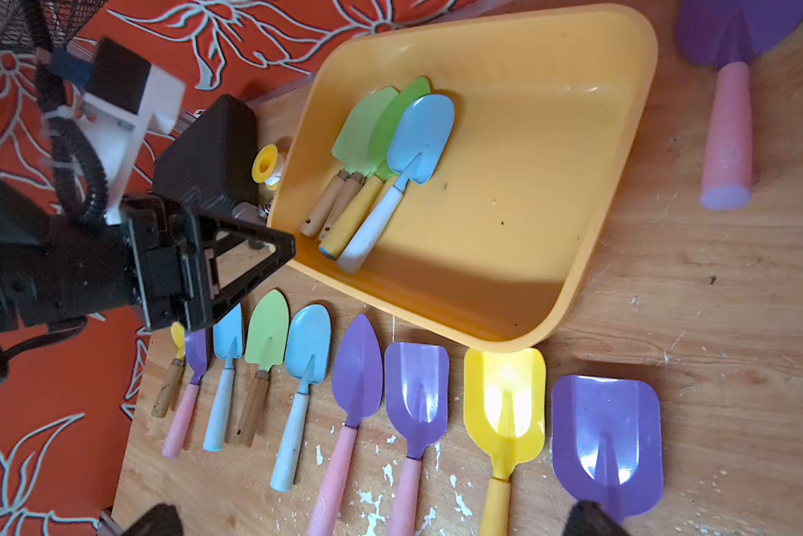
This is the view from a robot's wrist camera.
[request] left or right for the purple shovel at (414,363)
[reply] Right.
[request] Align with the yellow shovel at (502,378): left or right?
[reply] Right.
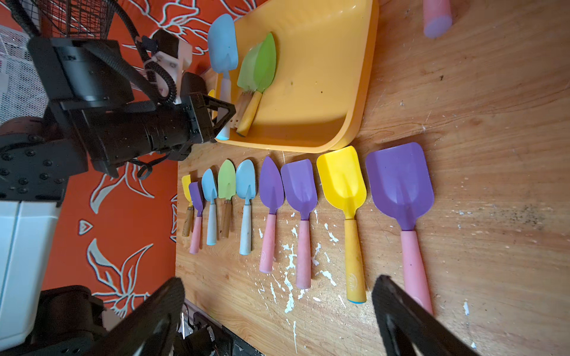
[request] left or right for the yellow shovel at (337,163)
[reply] Right.
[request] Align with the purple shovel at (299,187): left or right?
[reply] Right.
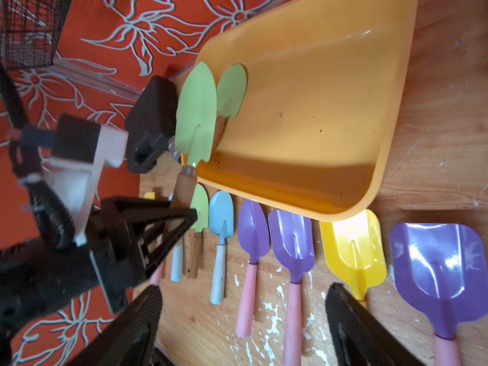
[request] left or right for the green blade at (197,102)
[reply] Left.
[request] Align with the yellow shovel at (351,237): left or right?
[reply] Right.
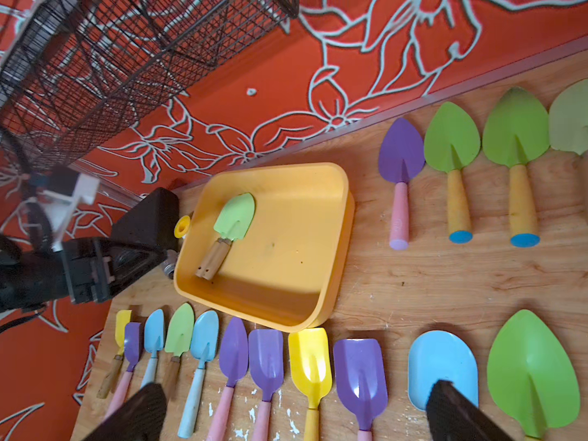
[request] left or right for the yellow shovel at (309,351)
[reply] Right.
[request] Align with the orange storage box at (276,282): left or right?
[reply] Left.
